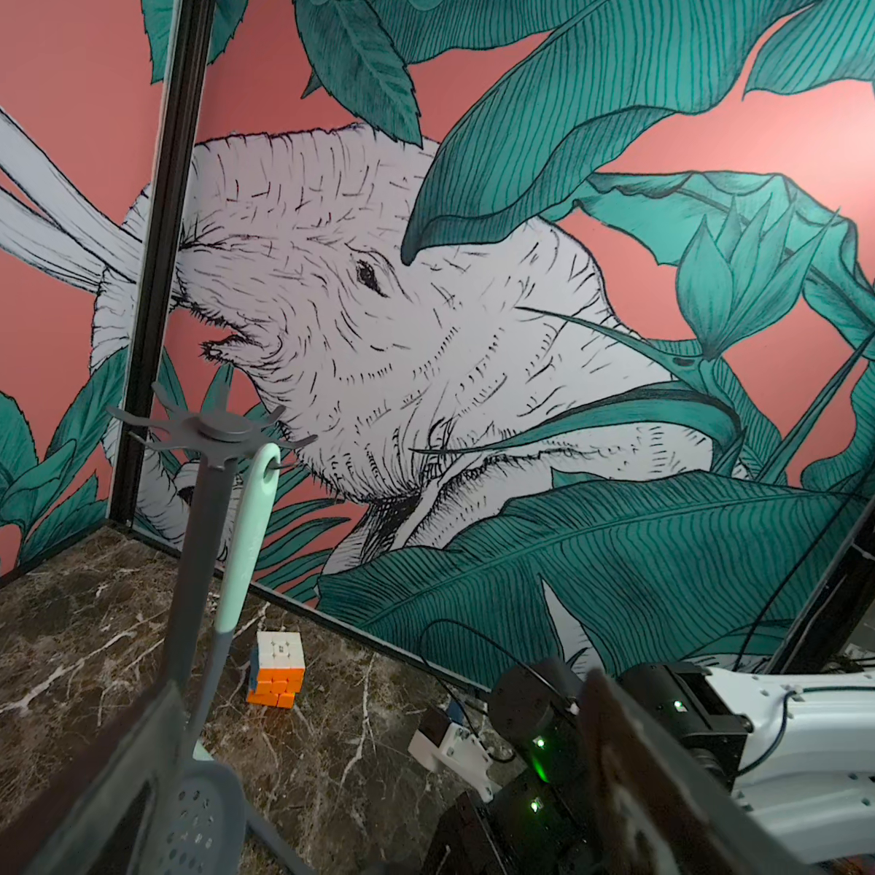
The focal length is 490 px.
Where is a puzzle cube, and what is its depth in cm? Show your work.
Position in the image: (275, 672)
Edges: (251, 664), (304, 672)
Size in the image = sqrt((304 - 251)^2 + (672 - 664)^2) = 54 px
True size: about 6.3 cm
Distance = focal length * true size / size in the image = 490 * 6.3 / 54 = 57.2 cm
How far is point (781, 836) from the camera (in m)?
0.374
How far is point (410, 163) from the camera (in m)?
0.642
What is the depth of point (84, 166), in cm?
60.2
